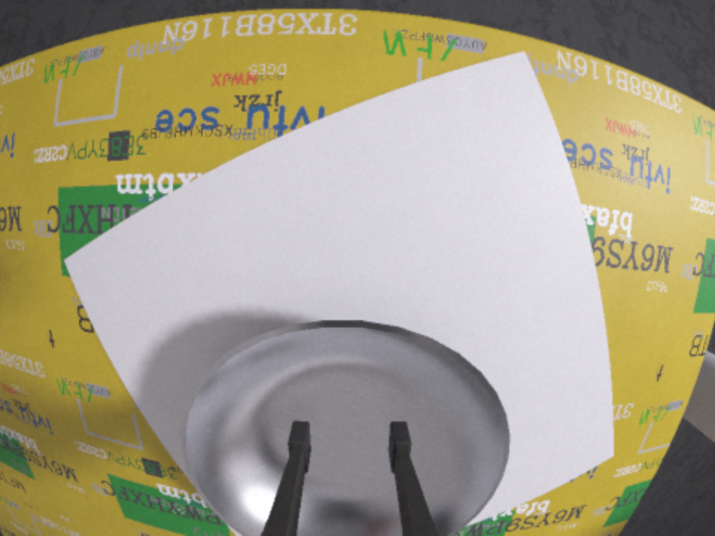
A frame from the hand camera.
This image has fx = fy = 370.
<question>Give the depth of the bowl at (344,428) relative to the camera.</question>
<answer>Roughly 19.0 cm.</answer>
<question>More than 10 cm between the camera and point (371,27)?</question>
<answer>Yep.</answer>
<question>Find which of point (703,469) and point (645,103) lies farther from the camera.</question>
<answer>Point (703,469).</answer>
<question>From where the camera is, is point (425,417) the more distant one compared to point (684,502)?</question>
<answer>Nope.</answer>
<question>What's the camera depth reading for point (596,389)?</question>
<answer>Roughly 19.3 cm.</answer>
